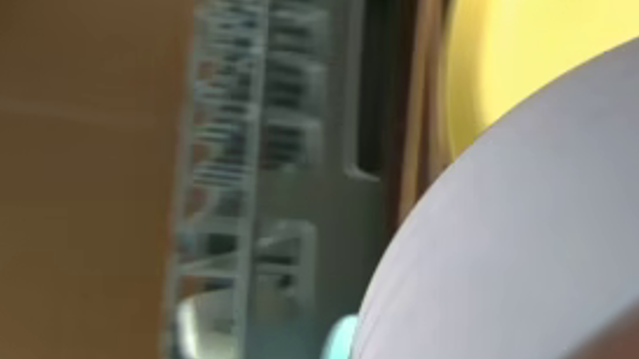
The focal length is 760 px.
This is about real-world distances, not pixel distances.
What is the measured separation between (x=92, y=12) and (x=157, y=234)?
1.140 ft

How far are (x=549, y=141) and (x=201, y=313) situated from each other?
1.993 feet

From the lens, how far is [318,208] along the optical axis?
1.633 ft

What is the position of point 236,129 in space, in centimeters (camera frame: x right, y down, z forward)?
(-10.5, -6.5, 97.3)

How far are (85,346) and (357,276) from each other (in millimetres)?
710

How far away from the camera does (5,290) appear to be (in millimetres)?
1064

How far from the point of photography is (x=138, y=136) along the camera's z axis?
114.1 centimetres

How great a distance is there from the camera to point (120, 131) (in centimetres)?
113.4

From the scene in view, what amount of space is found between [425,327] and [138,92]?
111.7 centimetres

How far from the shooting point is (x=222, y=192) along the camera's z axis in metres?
0.96

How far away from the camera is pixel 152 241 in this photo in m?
1.13

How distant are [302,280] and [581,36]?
249mm

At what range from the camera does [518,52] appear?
35.9 centimetres

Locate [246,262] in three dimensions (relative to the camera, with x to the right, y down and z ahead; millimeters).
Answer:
(-46, 52, 483)

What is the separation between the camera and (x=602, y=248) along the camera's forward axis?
63 mm

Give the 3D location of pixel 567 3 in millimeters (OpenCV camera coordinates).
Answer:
(108, -77, 325)

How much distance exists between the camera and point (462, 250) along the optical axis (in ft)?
0.27
